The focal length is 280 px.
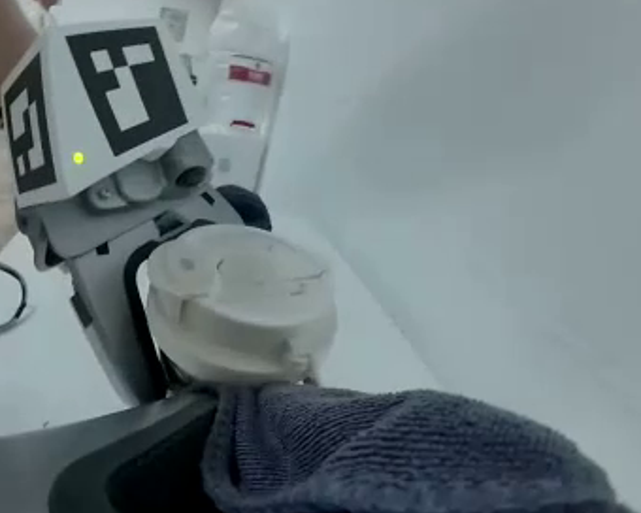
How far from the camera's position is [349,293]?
49.1 centimetres

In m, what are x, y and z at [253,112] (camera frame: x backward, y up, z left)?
(-1.076, 0.602, 0.260)

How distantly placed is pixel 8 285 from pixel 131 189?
30.8cm

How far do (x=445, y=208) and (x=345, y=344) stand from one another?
25.2cm

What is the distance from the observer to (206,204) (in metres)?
0.162

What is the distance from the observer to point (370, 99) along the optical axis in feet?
1.929

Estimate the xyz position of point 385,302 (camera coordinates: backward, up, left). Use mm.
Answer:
(-521, -83, -119)

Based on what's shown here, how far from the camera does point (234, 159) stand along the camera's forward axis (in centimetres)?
111.1

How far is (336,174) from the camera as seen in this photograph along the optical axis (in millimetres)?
692

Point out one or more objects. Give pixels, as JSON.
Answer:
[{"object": "lid", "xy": [232, 300]}, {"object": "dark blue knitted cloth", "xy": [411, 464]}]

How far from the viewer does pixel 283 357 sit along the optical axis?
4.13 inches

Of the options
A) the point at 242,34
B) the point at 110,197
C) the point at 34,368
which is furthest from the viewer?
the point at 242,34

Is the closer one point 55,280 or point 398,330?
point 55,280

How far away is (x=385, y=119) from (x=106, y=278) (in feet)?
1.894

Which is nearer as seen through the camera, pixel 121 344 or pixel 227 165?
pixel 121 344

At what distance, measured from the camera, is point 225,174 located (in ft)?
3.699

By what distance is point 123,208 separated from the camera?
11.2cm

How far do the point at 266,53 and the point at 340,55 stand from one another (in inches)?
17.62
